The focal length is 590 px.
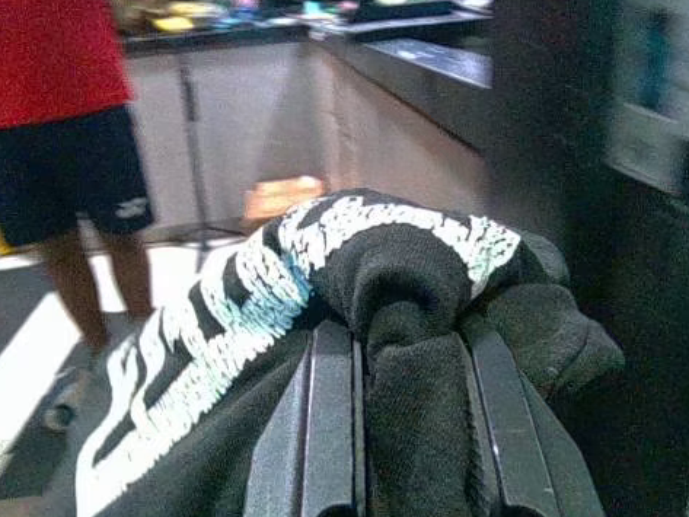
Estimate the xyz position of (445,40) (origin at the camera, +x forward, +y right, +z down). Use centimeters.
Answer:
(94.8, 16.1, -35.1)

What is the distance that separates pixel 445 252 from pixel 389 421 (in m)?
0.03

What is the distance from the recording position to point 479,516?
0.242 ft

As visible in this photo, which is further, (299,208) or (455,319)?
(299,208)

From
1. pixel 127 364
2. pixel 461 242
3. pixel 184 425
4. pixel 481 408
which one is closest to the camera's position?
pixel 481 408

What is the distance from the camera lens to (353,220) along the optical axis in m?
0.11

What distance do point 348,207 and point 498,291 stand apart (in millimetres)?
32

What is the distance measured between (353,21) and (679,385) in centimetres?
92.6

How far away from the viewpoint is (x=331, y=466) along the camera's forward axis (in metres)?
0.07

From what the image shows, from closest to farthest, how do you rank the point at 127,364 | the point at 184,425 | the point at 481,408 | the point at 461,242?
the point at 481,408 → the point at 461,242 → the point at 184,425 → the point at 127,364

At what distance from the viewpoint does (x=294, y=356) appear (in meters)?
0.12

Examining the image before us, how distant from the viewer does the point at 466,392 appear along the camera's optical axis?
0.09 metres

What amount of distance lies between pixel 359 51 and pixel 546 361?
39.15 inches

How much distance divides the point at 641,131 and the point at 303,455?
205mm

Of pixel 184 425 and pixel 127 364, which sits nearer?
pixel 184 425

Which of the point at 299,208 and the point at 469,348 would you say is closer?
the point at 469,348

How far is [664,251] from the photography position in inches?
9.13

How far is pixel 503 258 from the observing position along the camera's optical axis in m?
0.11

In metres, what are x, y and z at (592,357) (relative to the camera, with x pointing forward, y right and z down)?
(0.106, 0.044, 0.018)

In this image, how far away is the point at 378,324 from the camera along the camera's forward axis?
91mm

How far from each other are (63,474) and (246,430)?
8.8cm

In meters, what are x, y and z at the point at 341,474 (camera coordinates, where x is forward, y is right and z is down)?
(0.072, 0.000, 0.026)

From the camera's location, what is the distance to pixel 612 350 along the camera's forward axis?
0.11 m
